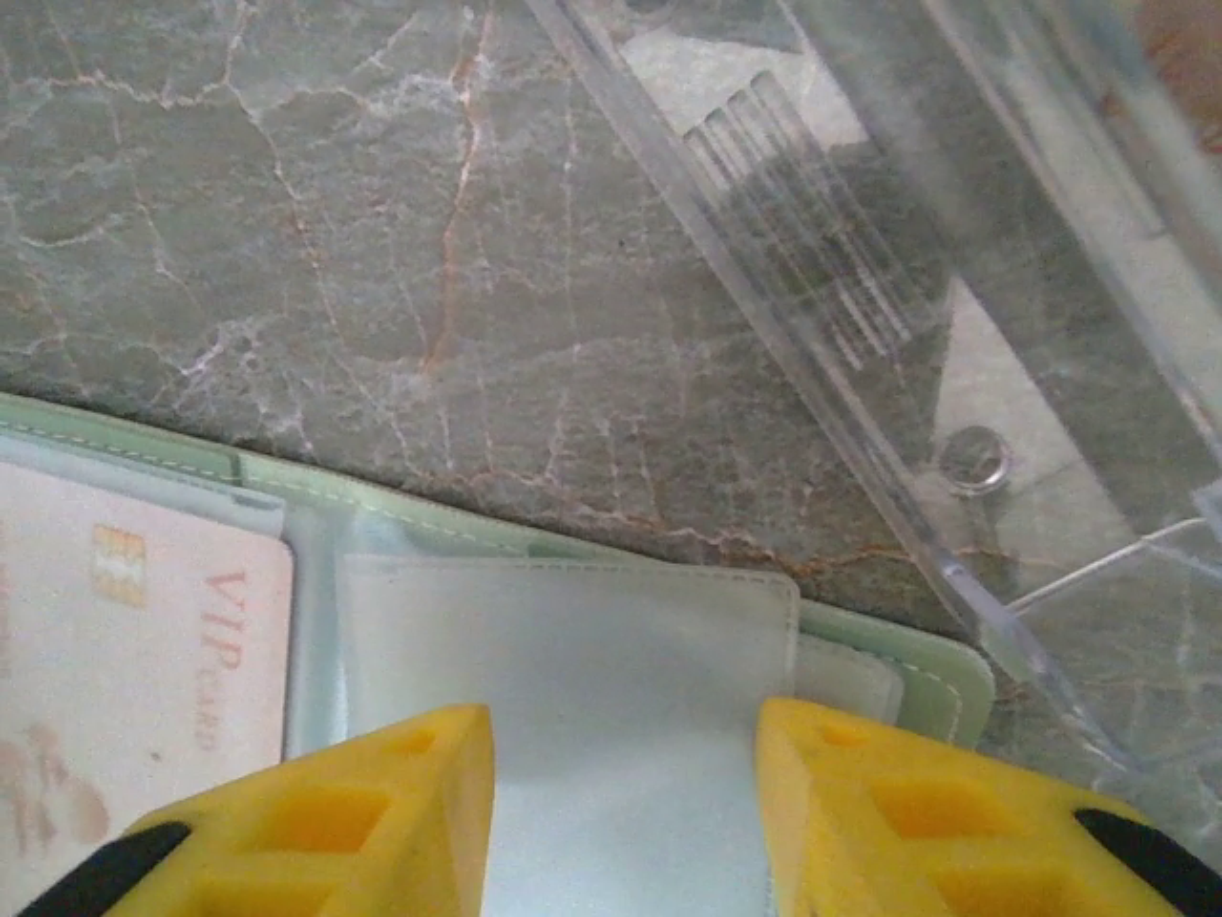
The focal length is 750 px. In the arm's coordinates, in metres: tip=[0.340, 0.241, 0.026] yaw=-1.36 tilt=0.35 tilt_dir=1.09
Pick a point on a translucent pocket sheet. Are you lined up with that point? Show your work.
Translucent pocket sheet: at (590, 650)
Where the gripper would land: (636, 701)
Gap right in the image: about -0.007 m
Gap up in the image: about 0.007 m
Image right, in the arm's axes = (cos(yaw), sin(yaw)) = (cos(-1.36), sin(-1.36)) = (0.209, -0.978)
Image up, in the arm's axes = (-sin(yaw), cos(yaw)) = (0.978, 0.209)
Move = gap right * image right + gap up * image up = -0.007 * (0.209, -0.978) + 0.007 * (0.978, 0.209) = (0.005, 0.008) m
New position = tip + move = (0.340, 0.241) + (0.005, 0.008) = (0.345, 0.249) m
Distance to move = sqrt(0.005^2 + 0.008^2) = 0.009 m
Lined up (within 0.02 m)? 0.009 < 0.02, so yes
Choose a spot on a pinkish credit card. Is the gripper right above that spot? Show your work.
Pinkish credit card: at (144, 661)
Where the gripper would land: (636, 701)
Gap right in the image: about -0.082 m
Gap up in the image: about -0.005 m (as if seen from straight overhead; perspective puts the point's pixel above the landing spot)
Image right, in the arm's axes = (cos(yaw), sin(yaw)) = (cos(-1.36), sin(-1.36)) = (0.209, -0.978)
Image up, in the arm's axes = (-sin(yaw), cos(yaw)) = (0.978, 0.209)
Move = gap right * image right + gap up * image up = -0.082 * (0.209, -0.978) + (-0.005) * (0.978, 0.209) = (-0.022, 0.079) m
New position = tip + move = (0.340, 0.241) + (-0.022, 0.079) = (0.318, 0.320) m
Distance to move = sqrt((-0.022)^2 + 0.079^2) = 0.082 m
Lined up (within 0.02 m)? 0.082 >= 0.02, so no
